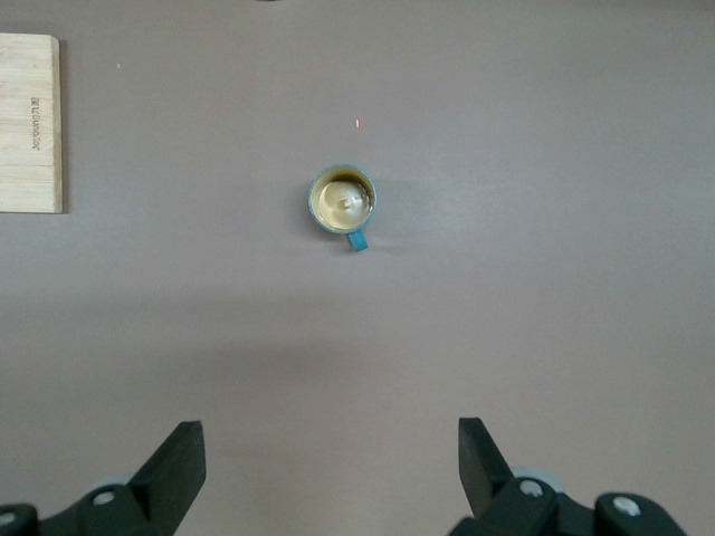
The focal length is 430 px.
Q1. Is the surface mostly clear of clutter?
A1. Yes, it's mostly bare.

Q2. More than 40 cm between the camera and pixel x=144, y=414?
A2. Yes.

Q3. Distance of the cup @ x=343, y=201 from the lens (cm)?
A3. Approx. 60.5 cm.

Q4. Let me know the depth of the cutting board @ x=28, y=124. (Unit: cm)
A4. Approx. 58.2 cm.

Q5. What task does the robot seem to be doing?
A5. Possibly getting ready to pick something up.

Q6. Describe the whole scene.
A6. A blue mug with a pale interior sits on a plain greyish surface, with its handle pointing toward the bottom of the photo. Part of a light wooden board with writing on it shows at the left edge. Two black gripper parts reach in from the bottom corners.

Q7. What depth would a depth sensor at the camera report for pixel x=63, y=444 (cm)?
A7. Approx. 63.3 cm.

